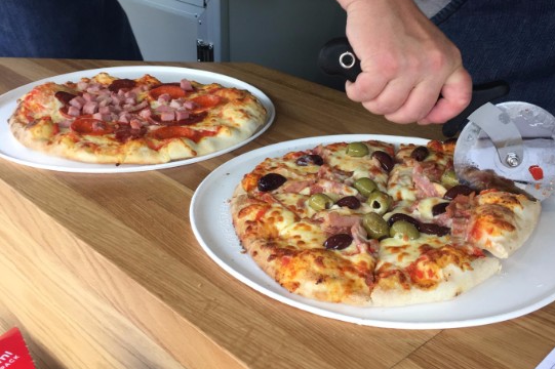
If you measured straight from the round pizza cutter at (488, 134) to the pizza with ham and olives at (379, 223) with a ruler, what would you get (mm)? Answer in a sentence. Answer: A string stretched from the round pizza cutter at (488, 134) to the pizza with ham and olives at (379, 223) would measure 121 mm.
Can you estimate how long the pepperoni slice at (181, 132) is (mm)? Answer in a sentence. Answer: The physical length of the pepperoni slice at (181, 132) comes to roughly 64 mm.
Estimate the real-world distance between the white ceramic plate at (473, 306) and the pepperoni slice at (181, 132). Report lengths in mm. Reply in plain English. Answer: Straight-line distance, the white ceramic plate at (473, 306) to the pepperoni slice at (181, 132): 390 mm.
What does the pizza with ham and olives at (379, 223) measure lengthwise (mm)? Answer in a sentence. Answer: Physically, the pizza with ham and olives at (379, 223) is about 243 mm in length.
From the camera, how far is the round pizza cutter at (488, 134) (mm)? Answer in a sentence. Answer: The camera sees the round pizza cutter at (488, 134) at a depth of 912 mm.
